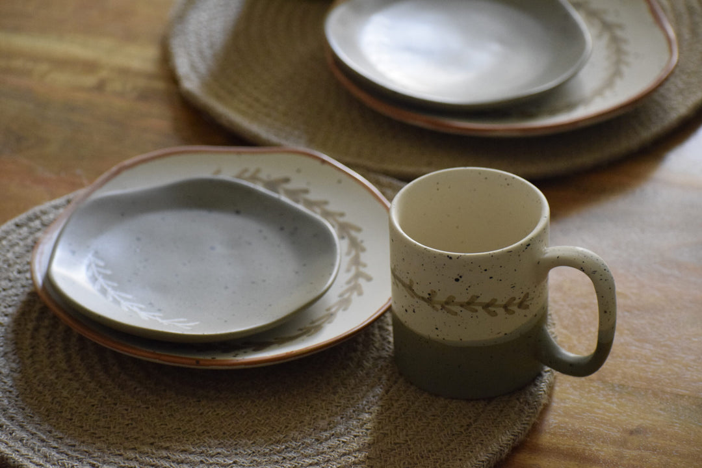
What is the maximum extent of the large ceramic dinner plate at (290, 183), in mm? close to 218 mm
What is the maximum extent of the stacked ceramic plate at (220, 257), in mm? close to 212 mm
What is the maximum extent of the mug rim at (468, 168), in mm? close to 81 mm
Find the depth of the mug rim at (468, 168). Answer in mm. About 598 mm.
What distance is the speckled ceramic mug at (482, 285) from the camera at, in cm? It's about 55.1 cm away.
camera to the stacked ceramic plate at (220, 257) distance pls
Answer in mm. Estimated at 668 mm.
